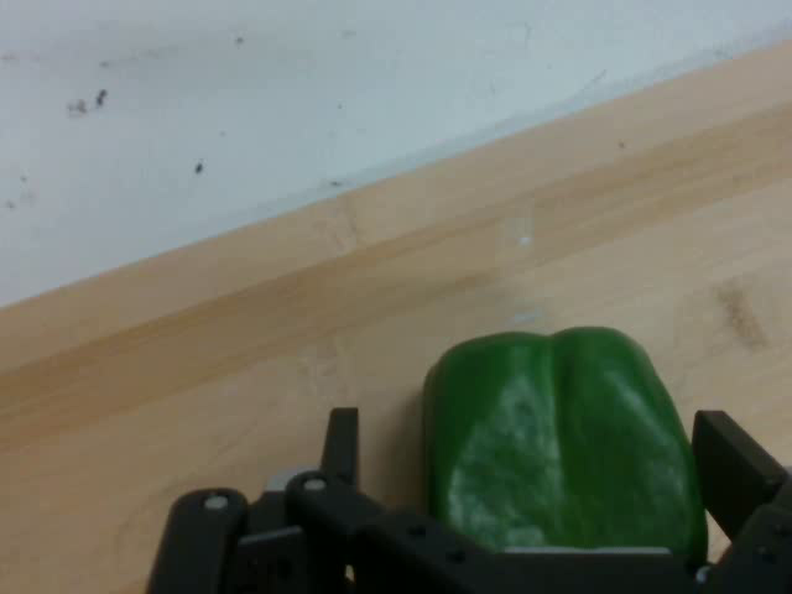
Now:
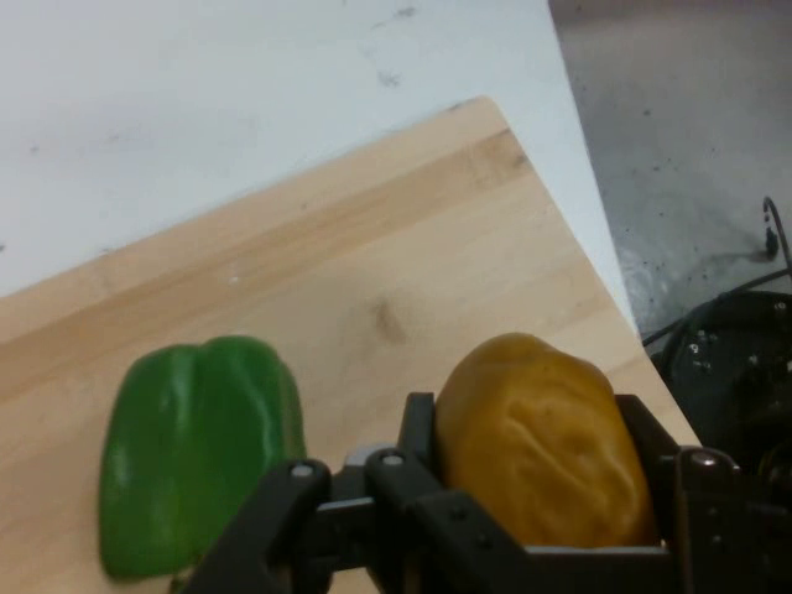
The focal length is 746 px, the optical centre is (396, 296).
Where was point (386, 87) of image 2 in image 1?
out of view
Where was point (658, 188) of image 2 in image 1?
out of view
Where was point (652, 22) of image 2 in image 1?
out of view
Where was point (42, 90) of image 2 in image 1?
out of view
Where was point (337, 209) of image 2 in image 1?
[667, 152]
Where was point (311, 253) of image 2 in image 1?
[632, 210]
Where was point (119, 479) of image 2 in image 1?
[452, 530]
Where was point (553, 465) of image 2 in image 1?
out of view
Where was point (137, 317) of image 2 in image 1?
[397, 278]
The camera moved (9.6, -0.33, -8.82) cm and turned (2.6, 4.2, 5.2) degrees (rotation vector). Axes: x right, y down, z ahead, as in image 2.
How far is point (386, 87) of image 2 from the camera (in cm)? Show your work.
Match in image 1: out of view, so can't triangulate
Estimated depth ≈ 38.8 cm
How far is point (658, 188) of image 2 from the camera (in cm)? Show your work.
Match in image 1: out of view, so can't triangulate
Estimated depth ≈ 134.0 cm
